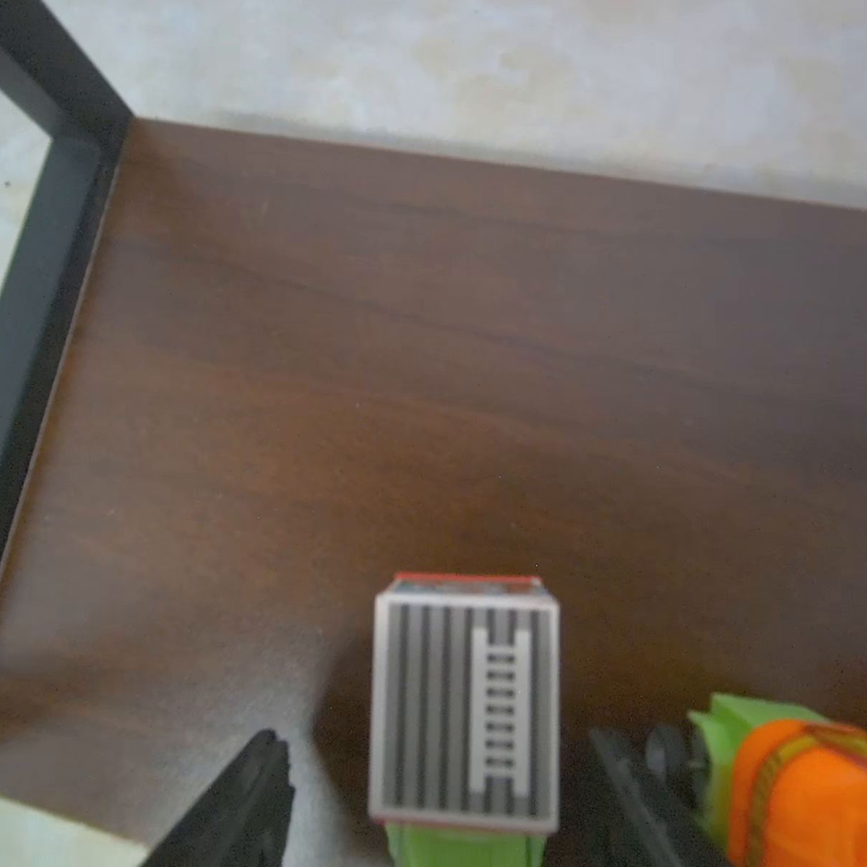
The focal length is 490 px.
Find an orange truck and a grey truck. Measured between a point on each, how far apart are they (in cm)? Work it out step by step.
Orange truck: at (843, 789), depth ≈ 6.4 cm
Grey truck: at (464, 706), depth ≈ 6.9 cm
Gap in the image plane ≈ 5.1 cm
Depth gap = 6.9 - 6.4 = 0.5 cm
Total distance = √(gap in the image plane² + depth gap²) = √(5.1² + 0.5²) = 5.1 cm
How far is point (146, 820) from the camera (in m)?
0.10
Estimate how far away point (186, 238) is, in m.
0.13
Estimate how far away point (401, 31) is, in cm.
16.9
